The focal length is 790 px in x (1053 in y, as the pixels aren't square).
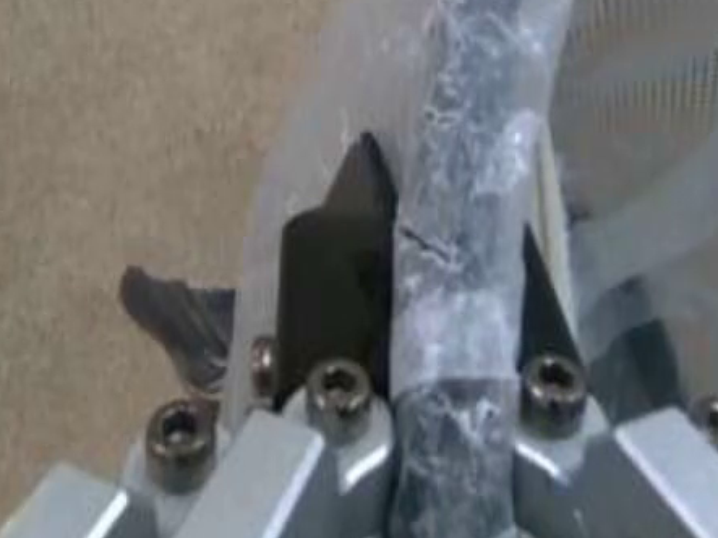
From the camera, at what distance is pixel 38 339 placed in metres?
0.453

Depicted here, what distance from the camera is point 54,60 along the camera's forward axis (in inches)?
20.13

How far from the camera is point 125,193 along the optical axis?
49.2 cm

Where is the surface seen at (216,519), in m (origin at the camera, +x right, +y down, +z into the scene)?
(-0.014, 0.019, 0.079)

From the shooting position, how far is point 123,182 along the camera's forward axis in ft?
1.622

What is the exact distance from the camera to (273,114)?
20.87 inches

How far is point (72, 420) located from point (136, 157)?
0.133 m

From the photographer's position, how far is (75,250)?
0.474 m

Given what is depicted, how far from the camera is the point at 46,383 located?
0.446m

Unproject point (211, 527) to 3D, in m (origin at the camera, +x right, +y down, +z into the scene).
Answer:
(-0.014, 0.019, 0.078)

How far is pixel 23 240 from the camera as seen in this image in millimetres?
469

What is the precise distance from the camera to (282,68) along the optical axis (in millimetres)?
542

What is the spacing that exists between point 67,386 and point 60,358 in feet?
0.044

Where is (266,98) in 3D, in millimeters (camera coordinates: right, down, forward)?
(-63, -88, 533)
